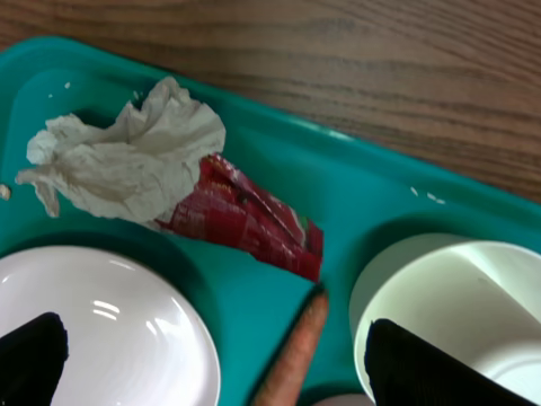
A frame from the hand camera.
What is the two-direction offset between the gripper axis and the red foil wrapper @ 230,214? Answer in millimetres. 8 mm right and 27 mm down
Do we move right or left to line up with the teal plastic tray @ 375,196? right
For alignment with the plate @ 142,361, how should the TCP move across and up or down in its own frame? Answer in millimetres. 52 mm left and 141 mm down
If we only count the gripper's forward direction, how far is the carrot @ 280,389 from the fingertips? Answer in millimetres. 92 mm
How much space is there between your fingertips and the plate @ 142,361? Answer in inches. 7.4 in
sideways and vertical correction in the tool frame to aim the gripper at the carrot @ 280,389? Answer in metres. 0.042 m right and 0.144 m down
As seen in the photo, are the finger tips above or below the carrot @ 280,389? above
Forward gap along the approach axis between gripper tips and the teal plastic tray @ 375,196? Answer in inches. 5.3 in
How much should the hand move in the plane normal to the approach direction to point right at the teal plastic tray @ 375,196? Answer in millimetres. 98 mm right and 23 mm down
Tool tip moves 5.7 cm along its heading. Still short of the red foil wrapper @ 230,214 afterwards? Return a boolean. true
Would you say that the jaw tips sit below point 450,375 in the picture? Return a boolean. false
